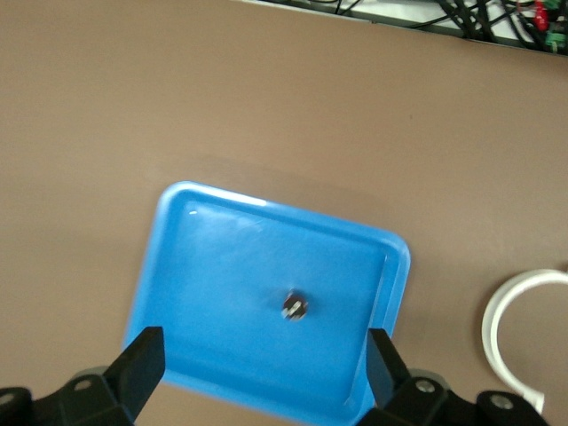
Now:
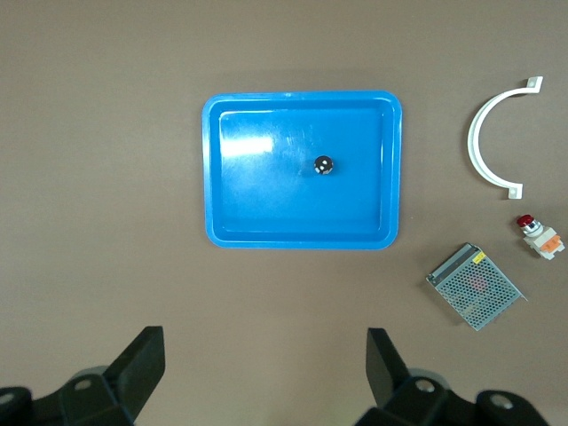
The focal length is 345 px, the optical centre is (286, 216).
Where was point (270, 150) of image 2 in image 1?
[234, 262]
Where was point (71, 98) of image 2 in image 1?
[12, 131]
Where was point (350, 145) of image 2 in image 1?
[335, 284]
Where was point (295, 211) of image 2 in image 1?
[247, 347]
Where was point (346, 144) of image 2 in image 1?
[331, 281]
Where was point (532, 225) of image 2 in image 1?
out of view
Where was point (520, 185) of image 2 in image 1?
[541, 395]
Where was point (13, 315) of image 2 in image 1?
out of view
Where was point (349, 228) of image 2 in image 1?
[309, 387]
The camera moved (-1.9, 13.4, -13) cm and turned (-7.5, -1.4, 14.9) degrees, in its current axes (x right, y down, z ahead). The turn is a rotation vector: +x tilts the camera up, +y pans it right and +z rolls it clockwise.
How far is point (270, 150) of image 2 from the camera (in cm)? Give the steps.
Same point in image 1: (234, 262)
Lens distortion: small
Corrected for the turn = (234, 262) rotated by (7.5, 1.4, -14.9) degrees = (251, 228)
Shift in y = 228 - 150 = 78 px
Pixels from centre = 228 - 216 = 12 px
Depth = (focal length * move down - pixels from centre * move ahead) / shift = (345 * 13.4 - 12 * (-13)) / 78 = (4623 - (-156)) / 78 = 4779 / 78 = 61.3 cm
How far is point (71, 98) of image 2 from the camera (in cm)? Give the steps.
Same point in image 1: (12, 131)
Lens distortion: small
Corrected for the turn = (12, 131) rotated by (7.5, 1.4, -14.9) degrees = (0, 158)
Shift in x = 0 - 71 = -71 px
Pixels from centre = 0 - 286 = -286 px
Depth = (focal length * move right - pixels from centre * move ahead) / shift = (345 * (-1.9) - (-286) * (-13)) / (-71) = (-655.5 - 3718) / (-71) = -4373.5 / (-71) = 61.6 cm
